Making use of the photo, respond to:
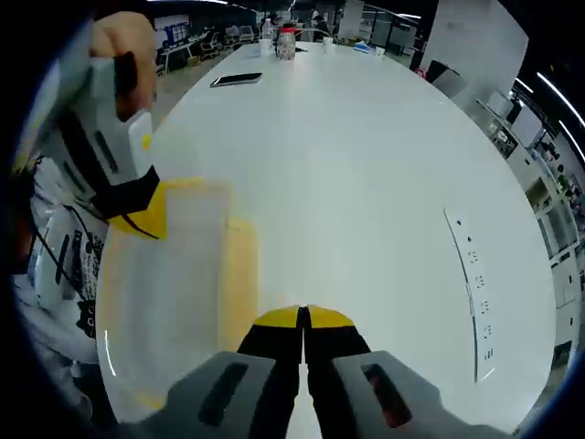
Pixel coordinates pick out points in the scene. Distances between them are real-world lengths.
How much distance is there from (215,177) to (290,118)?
18.9cm

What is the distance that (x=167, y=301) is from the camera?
0.539ft

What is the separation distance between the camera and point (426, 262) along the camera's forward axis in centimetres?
20.6

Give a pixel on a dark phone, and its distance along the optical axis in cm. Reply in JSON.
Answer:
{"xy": [238, 80], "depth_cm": 43.3}

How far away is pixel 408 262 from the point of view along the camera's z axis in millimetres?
205

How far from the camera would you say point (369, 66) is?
0.664 meters

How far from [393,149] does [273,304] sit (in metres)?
0.318

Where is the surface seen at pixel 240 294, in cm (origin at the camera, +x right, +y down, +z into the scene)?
(-6.3, 7.2, 17.8)

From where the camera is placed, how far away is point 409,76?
27.76 inches

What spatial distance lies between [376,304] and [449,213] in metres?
0.200

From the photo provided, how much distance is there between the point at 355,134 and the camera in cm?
31.9

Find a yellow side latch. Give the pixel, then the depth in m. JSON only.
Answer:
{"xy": [239, 274], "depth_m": 0.188}

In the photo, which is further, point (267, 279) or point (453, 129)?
point (453, 129)

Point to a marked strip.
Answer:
(471, 293)

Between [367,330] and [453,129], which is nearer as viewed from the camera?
[367,330]

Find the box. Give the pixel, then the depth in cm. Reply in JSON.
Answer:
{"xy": [164, 293], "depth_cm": 16.8}

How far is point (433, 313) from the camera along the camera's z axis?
6.82 inches

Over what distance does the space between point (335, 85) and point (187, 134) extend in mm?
417

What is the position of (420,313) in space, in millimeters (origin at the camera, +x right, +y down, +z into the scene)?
(136, 104, 174)

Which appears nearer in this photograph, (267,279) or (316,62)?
(267,279)

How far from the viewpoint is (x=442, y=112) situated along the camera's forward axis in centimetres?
48.8
